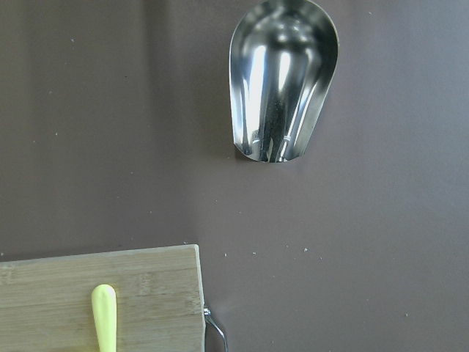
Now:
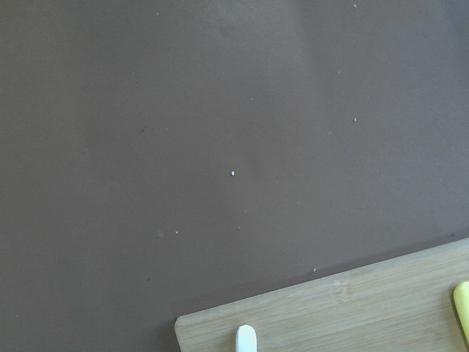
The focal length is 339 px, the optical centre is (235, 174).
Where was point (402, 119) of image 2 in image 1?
[95, 142]
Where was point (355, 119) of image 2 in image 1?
[56, 134]
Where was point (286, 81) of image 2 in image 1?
[6, 92]
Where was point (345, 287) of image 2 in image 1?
[11, 271]
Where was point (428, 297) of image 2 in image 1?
[76, 292]
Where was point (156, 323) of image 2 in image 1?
out of view
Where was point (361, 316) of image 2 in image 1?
[19, 298]
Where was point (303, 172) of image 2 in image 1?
[7, 171]
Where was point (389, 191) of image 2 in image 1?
[74, 199]
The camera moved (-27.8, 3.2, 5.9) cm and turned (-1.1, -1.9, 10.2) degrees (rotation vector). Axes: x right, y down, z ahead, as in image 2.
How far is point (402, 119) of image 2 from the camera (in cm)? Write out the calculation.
Match in image 1: (95, 142)
Lens distortion: small
With the camera's turn undone = (95, 142) rotated by (1.1, 1.9, -10.2) degrees = (104, 160)
Shift in x = 104 - 402 = -298 px
Pixels from centre = 104 - 235 = -131 px
Depth = (focal length · move right - pixels from centre · move ahead) / shift = (339 · (-27.8) - (-131) · 5.9) / (-298) = (-9424.2 - (-772.9)) / (-298) = -8651.3 / (-298) = 29.0 cm
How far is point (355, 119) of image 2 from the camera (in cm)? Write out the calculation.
Match in image 1: (56, 134)
Lens distortion: small
With the camera's turn undone = (56, 134) rotated by (1.1, 1.9, -10.2) degrees = (65, 159)
Shift in x = 65 - 355 = -290 px
Pixels from centre = 65 - 235 = -170 px
Depth = (focal length · move right - pixels from centre · move ahead) / shift = (339 · (-27.8) - (-170) · 5.9) / (-290) = (-9424.2 - (-1003)) / (-290) = -8421.2 / (-290) = 29.0 cm
